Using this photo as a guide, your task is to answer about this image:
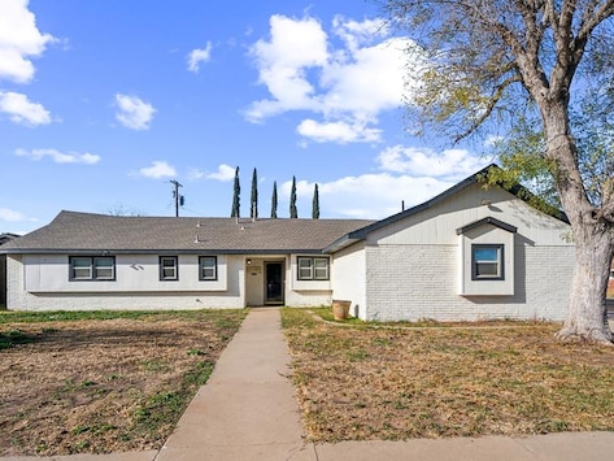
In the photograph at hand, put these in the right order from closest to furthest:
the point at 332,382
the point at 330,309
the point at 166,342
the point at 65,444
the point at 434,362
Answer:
the point at 65,444
the point at 332,382
the point at 434,362
the point at 166,342
the point at 330,309

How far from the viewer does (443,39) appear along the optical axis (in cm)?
1188

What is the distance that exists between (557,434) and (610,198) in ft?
24.6

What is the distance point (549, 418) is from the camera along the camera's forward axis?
5264 mm

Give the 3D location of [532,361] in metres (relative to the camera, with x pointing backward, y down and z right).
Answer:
(-8.57, 2.35, 4.04)

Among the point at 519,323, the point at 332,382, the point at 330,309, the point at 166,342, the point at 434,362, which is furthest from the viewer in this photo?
the point at 330,309

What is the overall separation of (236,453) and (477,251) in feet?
40.0

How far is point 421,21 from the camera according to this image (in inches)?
462

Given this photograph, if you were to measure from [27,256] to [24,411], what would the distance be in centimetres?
1634

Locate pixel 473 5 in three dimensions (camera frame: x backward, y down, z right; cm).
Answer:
(-1101, -517, 382)

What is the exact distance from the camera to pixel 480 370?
7.77 metres

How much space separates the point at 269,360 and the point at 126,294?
1317cm

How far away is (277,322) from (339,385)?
8157 millimetres

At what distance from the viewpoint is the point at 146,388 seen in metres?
6.58

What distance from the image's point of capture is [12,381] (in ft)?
23.4

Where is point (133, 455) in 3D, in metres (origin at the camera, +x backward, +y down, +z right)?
(-4.28, 2.02, -1.57)

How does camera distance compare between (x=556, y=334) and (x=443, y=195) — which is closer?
(x=556, y=334)

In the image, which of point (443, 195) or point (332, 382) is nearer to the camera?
point (332, 382)

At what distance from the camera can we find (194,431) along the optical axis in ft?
16.1

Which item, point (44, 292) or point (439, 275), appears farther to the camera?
point (44, 292)

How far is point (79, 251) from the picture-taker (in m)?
19.7

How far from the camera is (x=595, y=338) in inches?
418

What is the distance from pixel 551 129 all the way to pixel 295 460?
32.5 feet
